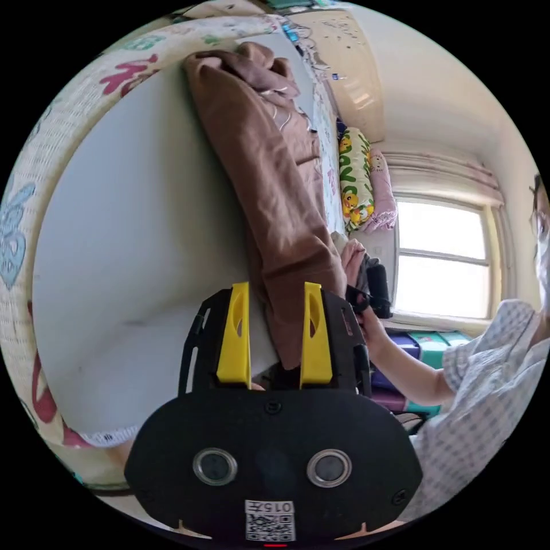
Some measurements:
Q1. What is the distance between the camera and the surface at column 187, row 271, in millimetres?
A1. roughly 129 millimeters

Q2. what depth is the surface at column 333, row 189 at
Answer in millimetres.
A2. roughly 728 millimeters

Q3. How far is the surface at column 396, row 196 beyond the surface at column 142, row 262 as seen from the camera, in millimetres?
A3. roughly 1297 millimeters

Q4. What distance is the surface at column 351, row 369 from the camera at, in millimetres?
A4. roughly 61 millimeters

